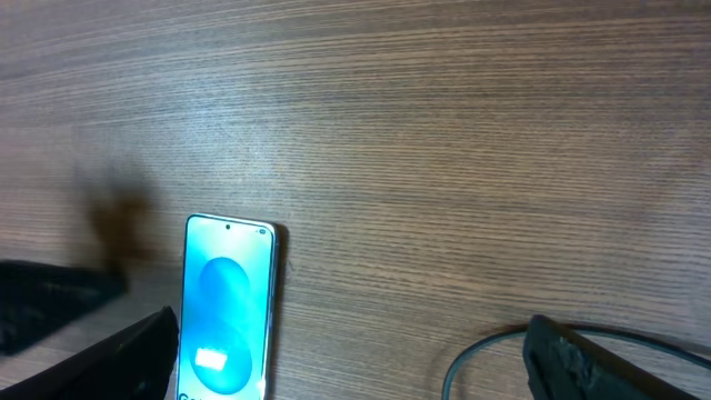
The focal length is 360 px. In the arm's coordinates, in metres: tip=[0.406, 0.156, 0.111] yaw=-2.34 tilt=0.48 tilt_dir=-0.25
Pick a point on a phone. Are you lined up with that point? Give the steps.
Phone: at (230, 243)
Where the gripper would land: (404, 256)
Gap right in the image ≈ -0.112 m
Gap up in the image ≈ 0.004 m
Image right, in the arm's axes = (cos(yaw), sin(yaw)) = (cos(-2.34), sin(-2.34)) = (-0.696, -0.718)
Image up, in the arm's axes = (-sin(yaw), cos(yaw)) = (0.718, -0.696)
Move = gap right * image right + gap up * image up = -0.112 * (-0.696, -0.718) + 0.004 * (0.718, -0.696) = (0.081, 0.078) m
New position = tip + move = (0.406, 0.156) + (0.081, 0.078) = (0.487, 0.234) m
Distance to move = sqrt(0.081^2 + 0.078^2) = 0.112 m
Lined up (within 0.02 m)? 0.112 >= 0.02, so no
